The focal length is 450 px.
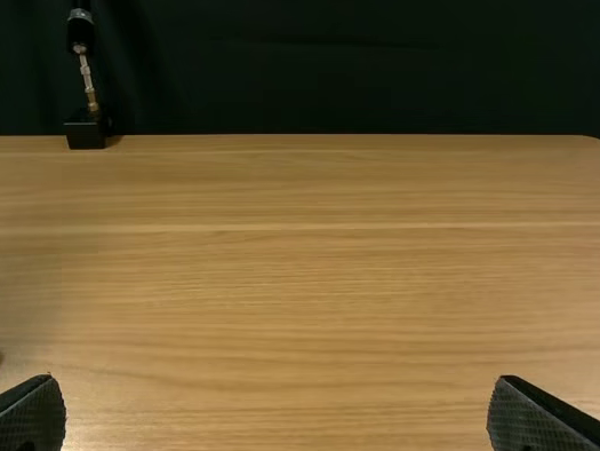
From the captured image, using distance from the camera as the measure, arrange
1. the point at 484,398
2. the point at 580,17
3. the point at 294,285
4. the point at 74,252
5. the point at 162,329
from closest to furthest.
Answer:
1. the point at 484,398
2. the point at 162,329
3. the point at 294,285
4. the point at 74,252
5. the point at 580,17

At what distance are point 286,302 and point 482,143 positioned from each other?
0.405 meters

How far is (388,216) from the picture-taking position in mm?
441

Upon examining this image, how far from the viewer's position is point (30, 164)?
0.514m

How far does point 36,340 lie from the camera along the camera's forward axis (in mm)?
290

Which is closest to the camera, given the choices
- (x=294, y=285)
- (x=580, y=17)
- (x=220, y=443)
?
(x=220, y=443)

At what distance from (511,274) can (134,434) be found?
307mm

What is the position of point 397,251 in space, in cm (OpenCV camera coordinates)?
(8.4, 2.3, 39.4)

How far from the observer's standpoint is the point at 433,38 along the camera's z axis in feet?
2.177

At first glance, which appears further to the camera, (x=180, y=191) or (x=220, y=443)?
(x=180, y=191)

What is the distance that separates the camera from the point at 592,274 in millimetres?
377

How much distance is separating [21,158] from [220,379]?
1.401 ft

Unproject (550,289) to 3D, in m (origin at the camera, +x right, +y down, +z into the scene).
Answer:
(0.197, 0.050, 0.359)

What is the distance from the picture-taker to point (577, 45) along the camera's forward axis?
0.676 m

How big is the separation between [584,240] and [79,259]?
45.1cm

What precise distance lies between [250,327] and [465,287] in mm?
173

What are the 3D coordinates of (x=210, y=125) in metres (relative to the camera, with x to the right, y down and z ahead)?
(-0.146, -0.163, 0.719)

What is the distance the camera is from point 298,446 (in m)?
0.238

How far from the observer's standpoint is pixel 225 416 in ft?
0.825

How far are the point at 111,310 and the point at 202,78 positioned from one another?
18.29 inches

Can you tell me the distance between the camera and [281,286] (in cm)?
34.8

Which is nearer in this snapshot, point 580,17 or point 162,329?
point 162,329
